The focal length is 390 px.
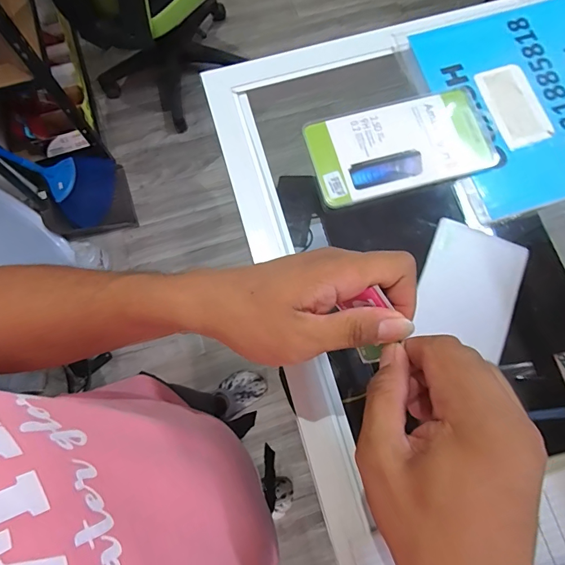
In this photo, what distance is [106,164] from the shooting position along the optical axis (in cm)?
142.9

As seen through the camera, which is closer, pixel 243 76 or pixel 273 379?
pixel 243 76

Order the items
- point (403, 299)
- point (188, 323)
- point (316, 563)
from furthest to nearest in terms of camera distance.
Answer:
1. point (316, 563)
2. point (188, 323)
3. point (403, 299)

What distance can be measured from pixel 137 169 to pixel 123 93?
0.344 meters

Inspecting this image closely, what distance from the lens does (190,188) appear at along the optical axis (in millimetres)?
1500

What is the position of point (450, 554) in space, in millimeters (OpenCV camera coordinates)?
(73, 118, 169)

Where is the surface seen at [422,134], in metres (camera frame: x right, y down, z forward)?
(0.134, -0.141, 0.371)

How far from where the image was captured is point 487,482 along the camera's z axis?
6.68 inches

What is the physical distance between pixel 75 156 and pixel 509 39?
1.371 metres

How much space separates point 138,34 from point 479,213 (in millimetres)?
1232

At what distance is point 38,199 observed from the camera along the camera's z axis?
1.369m

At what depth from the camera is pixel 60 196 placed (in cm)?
138.8

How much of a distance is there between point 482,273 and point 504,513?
0.213m

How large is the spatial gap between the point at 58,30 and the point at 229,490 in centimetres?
173.1

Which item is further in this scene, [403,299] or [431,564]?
[403,299]

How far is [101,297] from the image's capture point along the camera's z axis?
10.93 inches

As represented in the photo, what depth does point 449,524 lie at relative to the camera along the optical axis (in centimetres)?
17.0

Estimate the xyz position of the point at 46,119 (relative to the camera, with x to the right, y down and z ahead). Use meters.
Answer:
(-0.785, -0.543, 1.295)

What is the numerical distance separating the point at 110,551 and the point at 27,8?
155.9 cm

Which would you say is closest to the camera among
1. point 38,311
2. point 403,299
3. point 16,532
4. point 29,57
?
point 16,532

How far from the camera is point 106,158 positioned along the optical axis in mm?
1423

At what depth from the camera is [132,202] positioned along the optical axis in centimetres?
147.8

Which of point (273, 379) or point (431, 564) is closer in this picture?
point (431, 564)
